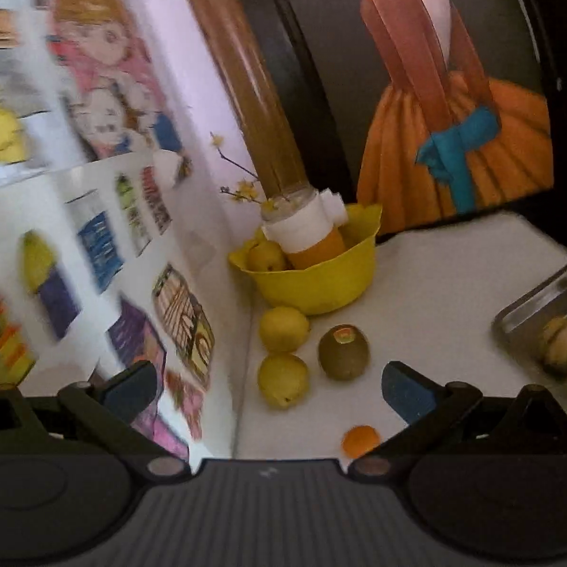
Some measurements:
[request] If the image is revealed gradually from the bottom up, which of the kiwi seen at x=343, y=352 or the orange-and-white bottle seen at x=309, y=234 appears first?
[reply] the kiwi
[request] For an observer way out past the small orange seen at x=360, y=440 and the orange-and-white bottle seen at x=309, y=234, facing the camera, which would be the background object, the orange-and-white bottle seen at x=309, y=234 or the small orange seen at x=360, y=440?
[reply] the small orange
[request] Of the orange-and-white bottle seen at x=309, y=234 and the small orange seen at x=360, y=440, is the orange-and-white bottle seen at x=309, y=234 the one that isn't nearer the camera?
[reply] yes
